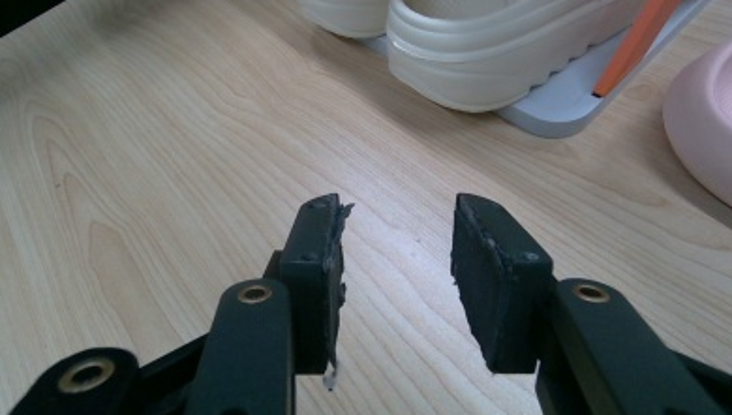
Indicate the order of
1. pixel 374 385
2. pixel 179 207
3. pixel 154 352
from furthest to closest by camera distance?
1. pixel 179 207
2. pixel 154 352
3. pixel 374 385

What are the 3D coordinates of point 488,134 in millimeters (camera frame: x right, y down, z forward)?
(71, -42, 234)

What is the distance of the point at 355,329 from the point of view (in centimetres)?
19.0

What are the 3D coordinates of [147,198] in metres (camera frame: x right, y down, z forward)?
(-0.140, -0.006, 0.260)

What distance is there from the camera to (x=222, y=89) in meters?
0.304

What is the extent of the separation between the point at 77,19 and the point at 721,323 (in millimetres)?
550

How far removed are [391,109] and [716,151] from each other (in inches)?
6.41

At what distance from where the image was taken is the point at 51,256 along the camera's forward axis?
250mm

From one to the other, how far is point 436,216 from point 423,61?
79 millimetres

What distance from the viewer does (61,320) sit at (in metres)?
0.224

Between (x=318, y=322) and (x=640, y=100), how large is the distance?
0.235 m

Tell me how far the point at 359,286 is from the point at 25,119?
32.8 cm

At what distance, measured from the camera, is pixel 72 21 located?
1.337 ft

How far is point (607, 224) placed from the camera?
192mm

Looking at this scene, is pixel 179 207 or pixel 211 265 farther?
pixel 179 207

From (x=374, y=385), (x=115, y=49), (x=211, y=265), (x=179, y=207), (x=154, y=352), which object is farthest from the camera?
(x=115, y=49)

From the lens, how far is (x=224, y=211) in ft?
0.793

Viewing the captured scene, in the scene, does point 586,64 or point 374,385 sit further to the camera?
point 586,64

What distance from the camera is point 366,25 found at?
26.8 centimetres

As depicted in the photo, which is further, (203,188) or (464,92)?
(203,188)

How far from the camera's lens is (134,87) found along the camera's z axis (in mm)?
327

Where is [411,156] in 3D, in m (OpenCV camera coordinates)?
(0.027, -0.029, 0.236)

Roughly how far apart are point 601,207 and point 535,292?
0.149m
